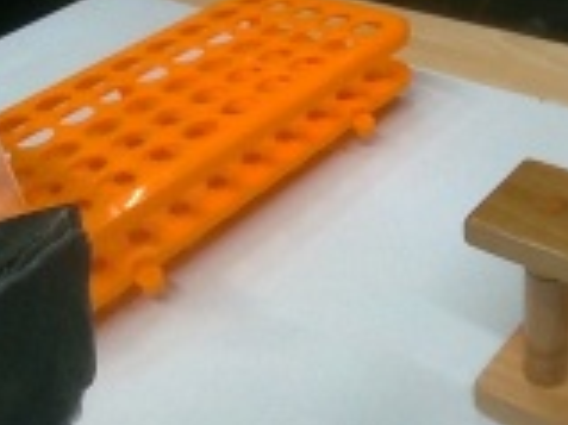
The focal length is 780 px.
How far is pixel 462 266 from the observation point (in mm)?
316

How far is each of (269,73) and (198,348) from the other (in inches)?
5.55

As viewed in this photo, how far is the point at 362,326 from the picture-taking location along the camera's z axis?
0.992ft

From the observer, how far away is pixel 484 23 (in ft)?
5.355

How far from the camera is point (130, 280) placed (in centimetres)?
32.8

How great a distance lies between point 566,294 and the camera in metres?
0.218

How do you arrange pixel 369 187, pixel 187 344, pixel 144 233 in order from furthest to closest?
pixel 369 187 → pixel 144 233 → pixel 187 344

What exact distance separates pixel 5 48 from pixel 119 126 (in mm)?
271

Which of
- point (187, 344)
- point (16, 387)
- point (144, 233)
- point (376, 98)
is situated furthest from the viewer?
point (376, 98)

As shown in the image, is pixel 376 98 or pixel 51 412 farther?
pixel 376 98

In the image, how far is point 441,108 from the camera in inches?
16.35

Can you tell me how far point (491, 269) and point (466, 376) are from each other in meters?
0.057

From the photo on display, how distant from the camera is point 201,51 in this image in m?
0.422

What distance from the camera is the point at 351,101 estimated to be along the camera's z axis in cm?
40.0

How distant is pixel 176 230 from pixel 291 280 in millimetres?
54

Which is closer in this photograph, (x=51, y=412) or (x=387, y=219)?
(x=51, y=412)

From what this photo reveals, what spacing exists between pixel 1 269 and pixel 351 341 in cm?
23.1

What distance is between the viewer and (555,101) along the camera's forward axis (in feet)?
1.434

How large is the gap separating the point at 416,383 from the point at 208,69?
0.206 m

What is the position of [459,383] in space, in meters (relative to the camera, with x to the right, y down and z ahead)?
(0.063, 0.061, 0.271)

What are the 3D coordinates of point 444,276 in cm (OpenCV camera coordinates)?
(6.7, 2.6, 31.4)

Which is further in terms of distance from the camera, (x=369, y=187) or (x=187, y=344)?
(x=369, y=187)

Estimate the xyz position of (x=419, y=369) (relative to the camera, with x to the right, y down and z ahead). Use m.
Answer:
(0.050, 0.057, 0.279)
